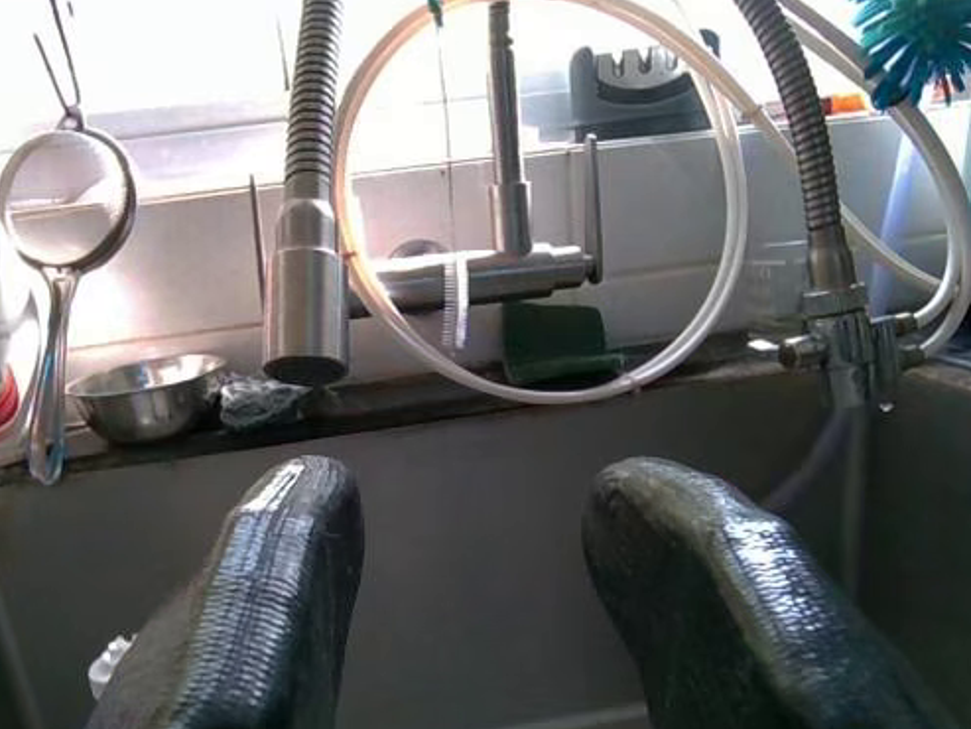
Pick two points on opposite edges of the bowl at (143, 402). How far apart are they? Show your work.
Real size ~ 6.9 cm
Edge pixels: (84, 417), (221, 383)
Size in the image = sqrt((221 - 84)**2 + (417 - 383)**2) = 141 px
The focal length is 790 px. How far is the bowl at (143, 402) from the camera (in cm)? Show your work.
Depth = focal length * real size / size in the image = 790 * 6.9 / 141 = 38.7 cm
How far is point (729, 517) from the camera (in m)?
0.074
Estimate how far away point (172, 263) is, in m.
0.429
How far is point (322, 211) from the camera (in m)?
0.213
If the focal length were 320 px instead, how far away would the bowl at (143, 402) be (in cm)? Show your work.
Depth = focal length * real size / size in the image = 320 * 6.9 / 141 = 15.7 cm
